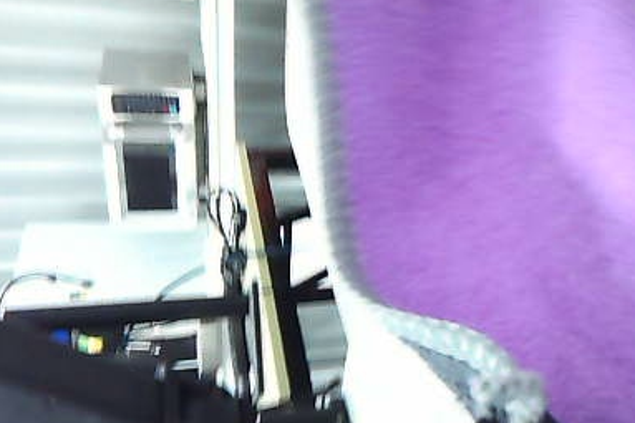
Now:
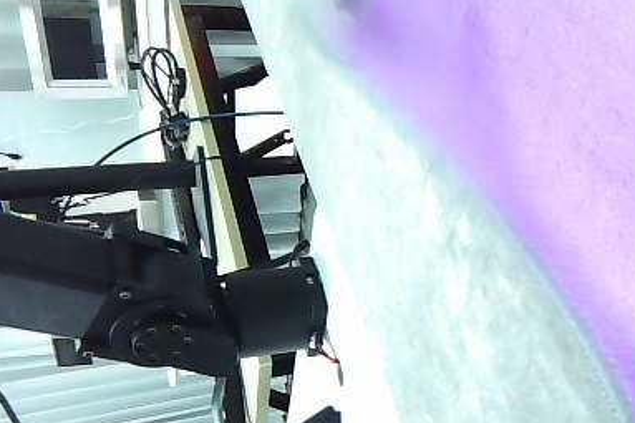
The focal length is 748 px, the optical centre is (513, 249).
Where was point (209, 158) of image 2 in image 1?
[262, 294]
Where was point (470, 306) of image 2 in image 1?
out of view
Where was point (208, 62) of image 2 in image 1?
[267, 200]
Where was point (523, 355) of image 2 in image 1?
out of view
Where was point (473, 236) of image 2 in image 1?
hidden
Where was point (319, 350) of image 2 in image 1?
out of view
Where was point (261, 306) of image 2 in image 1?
out of view
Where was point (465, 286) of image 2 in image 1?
out of view
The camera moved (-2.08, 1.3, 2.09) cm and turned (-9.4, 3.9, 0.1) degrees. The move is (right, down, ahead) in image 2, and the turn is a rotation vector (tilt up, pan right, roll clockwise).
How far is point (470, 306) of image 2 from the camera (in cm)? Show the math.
Match in image 1: out of view, so can't triangulate
Depth ~ 30.1 cm
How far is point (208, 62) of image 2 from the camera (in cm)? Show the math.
Match in image 1: (267, 200)
Lens distortion: small
Corrected for the turn = (267, 200) rotated by (9.4, -3.9, -0.1) degrees = (202, 72)
Disparity in y = 72 - 62 = 10 px
Pixels from centre = 72 - 249 = -177 px
Depth = (focal length * move down - pixels from centre * move ahead) / disparity = (748 * 1.3 - (-177) * 2.09) / 10 = (972.4 - (-369.93)) / 10 = 1342.33 / 10 = 134.2 cm
